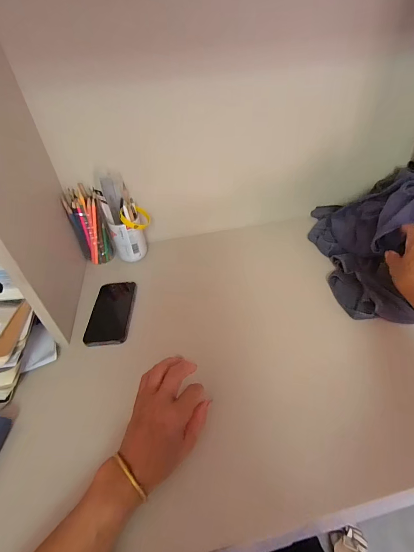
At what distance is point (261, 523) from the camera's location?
387mm

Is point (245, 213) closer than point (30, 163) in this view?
No

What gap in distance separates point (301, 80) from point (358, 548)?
126.9 centimetres

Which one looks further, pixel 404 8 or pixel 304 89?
pixel 304 89

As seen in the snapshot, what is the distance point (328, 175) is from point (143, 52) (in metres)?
0.553

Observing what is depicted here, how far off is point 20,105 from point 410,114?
83.4 centimetres

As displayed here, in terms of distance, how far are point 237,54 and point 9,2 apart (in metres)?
0.490

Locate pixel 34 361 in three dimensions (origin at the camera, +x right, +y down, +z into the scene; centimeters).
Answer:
(-27.3, 13.5, 45.4)

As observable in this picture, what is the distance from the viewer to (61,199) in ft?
1.859

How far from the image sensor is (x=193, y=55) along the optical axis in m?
0.684

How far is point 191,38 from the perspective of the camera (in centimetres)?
66.4

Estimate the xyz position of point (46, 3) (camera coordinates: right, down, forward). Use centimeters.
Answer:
(-27.4, -46.5, 47.6)

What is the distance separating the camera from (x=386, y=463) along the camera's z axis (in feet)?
1.188

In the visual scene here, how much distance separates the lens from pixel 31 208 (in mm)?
498

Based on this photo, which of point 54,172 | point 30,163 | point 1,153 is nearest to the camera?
point 1,153

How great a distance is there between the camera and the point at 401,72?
62.5 centimetres

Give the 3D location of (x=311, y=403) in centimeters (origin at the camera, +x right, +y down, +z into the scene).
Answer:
(16.3, 19.8, 43.8)

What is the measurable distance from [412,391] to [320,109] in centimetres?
69.0

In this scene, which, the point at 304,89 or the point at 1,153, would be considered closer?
the point at 1,153

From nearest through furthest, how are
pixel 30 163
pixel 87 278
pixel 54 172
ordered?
pixel 30 163
pixel 54 172
pixel 87 278

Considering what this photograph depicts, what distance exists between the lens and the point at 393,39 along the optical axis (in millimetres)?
594

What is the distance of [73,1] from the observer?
20.08 inches
